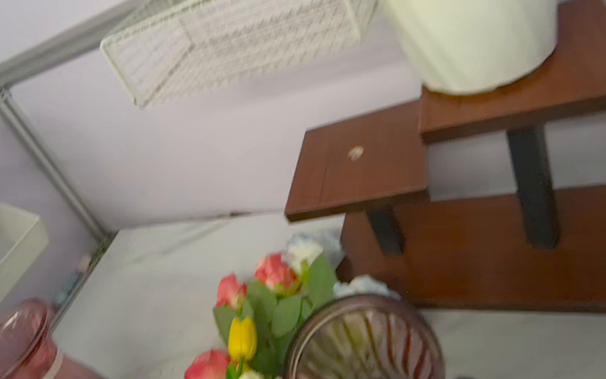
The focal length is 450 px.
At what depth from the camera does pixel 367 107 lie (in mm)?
602

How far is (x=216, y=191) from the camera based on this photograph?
2.623ft

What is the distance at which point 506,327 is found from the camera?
0.51 metres

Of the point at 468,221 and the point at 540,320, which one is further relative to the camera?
the point at 468,221

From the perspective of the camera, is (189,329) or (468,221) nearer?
(468,221)

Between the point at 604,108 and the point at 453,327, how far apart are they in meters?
0.27

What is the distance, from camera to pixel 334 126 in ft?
1.93

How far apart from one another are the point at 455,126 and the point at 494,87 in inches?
1.77

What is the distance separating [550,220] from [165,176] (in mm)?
592

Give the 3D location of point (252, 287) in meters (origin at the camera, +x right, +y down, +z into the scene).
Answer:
(-0.074, 0.124, 0.625)

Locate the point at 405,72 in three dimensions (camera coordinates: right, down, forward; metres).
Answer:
(0.118, -0.132, 0.556)

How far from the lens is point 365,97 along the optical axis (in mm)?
593

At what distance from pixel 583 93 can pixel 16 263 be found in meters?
0.75

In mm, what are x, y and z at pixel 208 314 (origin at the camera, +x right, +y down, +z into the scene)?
(-144, 172, 672)

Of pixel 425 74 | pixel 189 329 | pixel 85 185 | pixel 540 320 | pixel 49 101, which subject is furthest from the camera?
pixel 85 185

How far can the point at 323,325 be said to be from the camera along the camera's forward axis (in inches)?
12.61

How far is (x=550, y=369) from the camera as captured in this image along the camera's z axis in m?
0.47

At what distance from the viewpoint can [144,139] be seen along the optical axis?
2.497ft

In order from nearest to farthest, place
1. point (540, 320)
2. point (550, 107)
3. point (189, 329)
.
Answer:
1. point (550, 107)
2. point (540, 320)
3. point (189, 329)

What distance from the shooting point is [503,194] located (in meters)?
0.63

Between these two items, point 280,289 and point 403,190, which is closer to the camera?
point 403,190

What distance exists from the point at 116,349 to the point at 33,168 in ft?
1.37

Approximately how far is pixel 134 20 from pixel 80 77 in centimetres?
19.4
